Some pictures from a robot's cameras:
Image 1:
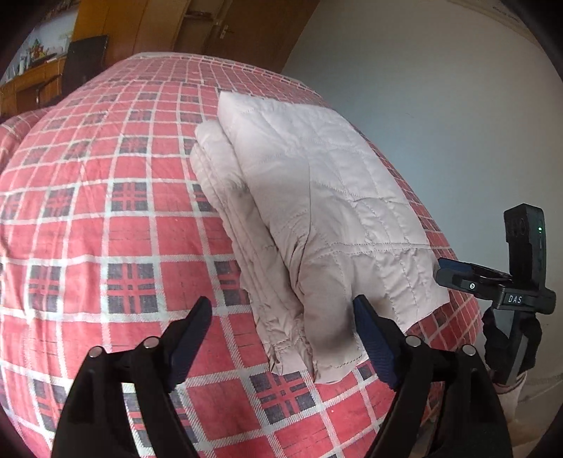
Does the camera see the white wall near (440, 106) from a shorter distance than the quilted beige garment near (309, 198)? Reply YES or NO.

NO.

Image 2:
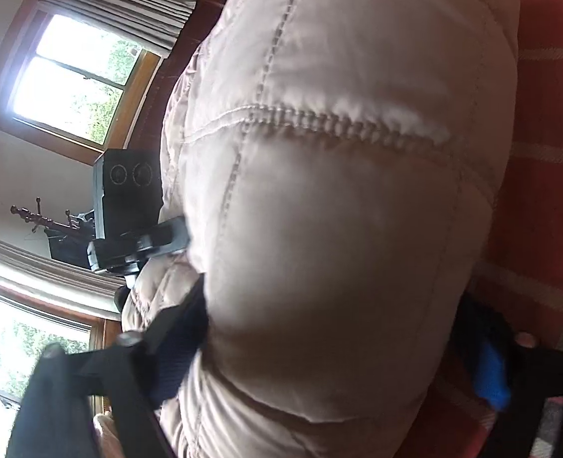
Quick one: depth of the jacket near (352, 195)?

6.0 centimetres from the camera.

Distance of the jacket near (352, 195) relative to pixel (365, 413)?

They're about 6.0 centimetres apart.

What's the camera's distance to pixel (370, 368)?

Roughly 6.9 centimetres.

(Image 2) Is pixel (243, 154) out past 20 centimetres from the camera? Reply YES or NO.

NO.

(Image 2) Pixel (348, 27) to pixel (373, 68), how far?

roughly 1.3 centimetres

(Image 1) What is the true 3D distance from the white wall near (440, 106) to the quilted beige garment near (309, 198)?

Somewhere around 118.0 centimetres.

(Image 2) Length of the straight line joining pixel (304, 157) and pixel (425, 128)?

They're about 2.6 centimetres apart.

